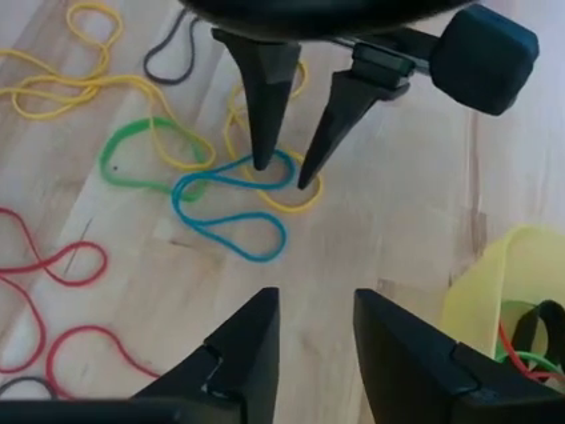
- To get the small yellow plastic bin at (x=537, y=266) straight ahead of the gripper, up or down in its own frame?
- The gripper should go down.
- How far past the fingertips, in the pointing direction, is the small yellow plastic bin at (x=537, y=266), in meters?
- 0.113 m more.
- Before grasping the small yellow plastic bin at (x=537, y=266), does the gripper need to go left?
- No.
